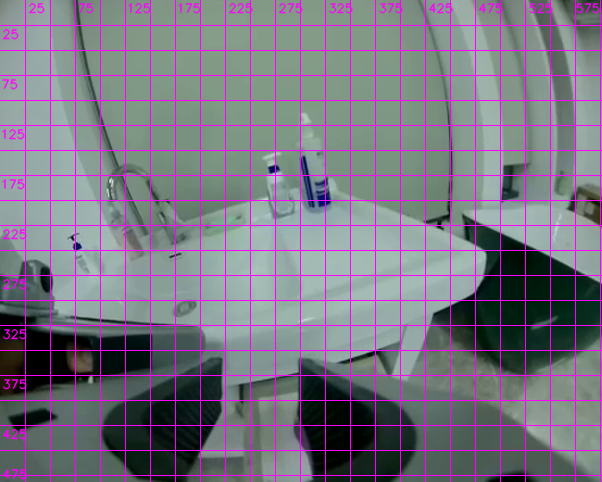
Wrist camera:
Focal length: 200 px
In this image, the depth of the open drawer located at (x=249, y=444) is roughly 21.8cm.
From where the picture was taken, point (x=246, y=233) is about 50.4cm away.
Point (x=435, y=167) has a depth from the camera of 95.5cm.
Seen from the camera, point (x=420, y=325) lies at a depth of 26.9cm.
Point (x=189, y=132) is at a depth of 61.6cm.
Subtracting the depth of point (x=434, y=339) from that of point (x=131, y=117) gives -38.2cm.
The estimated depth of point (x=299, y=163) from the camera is 48.4cm.
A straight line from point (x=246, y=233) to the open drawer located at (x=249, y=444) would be 45.3cm long.
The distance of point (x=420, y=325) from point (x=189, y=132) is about 85.7cm.
